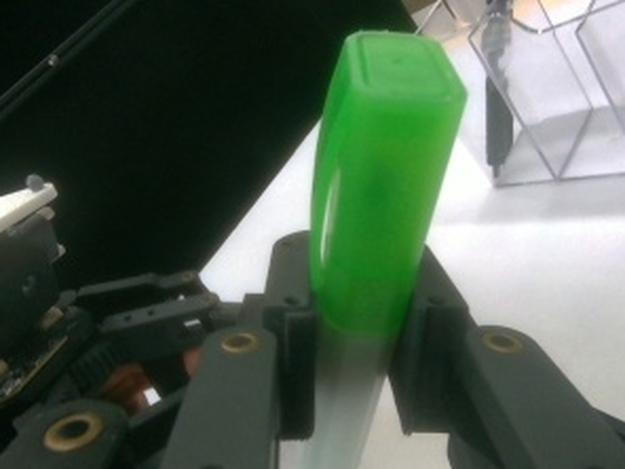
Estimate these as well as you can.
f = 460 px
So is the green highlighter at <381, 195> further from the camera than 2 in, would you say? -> Yes
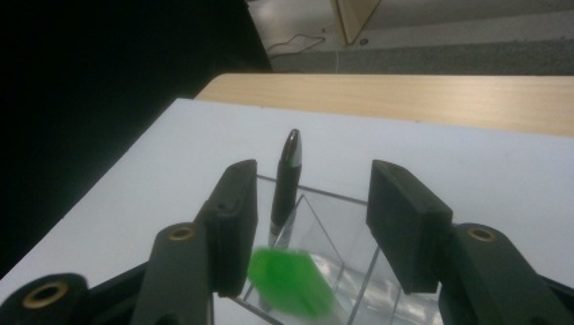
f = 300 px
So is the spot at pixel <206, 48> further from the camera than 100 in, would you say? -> No
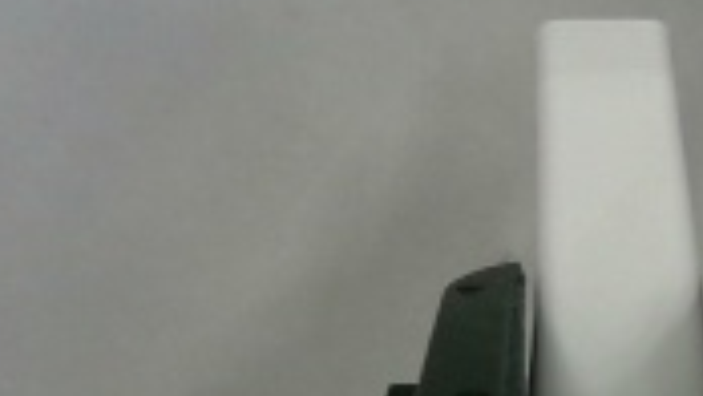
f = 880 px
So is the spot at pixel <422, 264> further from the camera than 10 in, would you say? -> No
